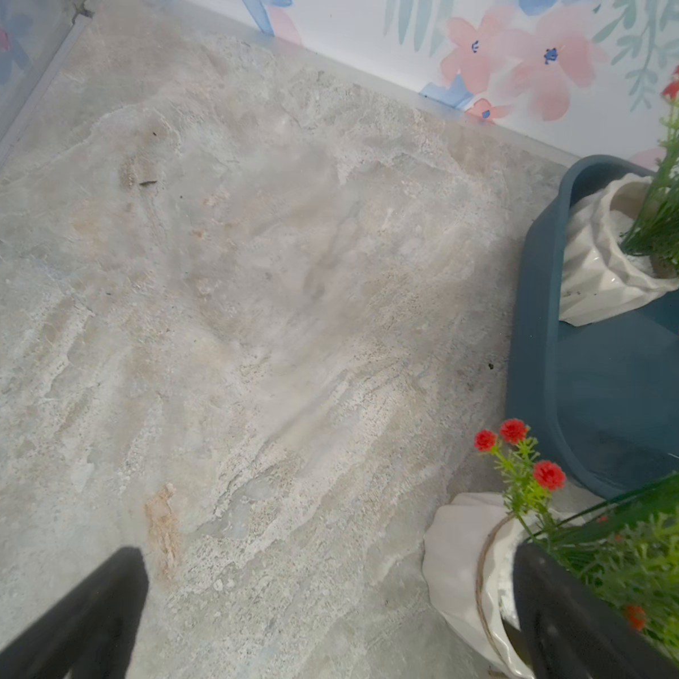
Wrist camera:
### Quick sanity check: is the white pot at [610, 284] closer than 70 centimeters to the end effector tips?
yes

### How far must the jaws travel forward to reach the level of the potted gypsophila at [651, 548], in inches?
about 1.1 inches

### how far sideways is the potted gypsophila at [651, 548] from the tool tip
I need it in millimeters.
right: 114 millimeters

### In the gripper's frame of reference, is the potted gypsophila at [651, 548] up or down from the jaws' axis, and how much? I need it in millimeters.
down: 32 millimeters

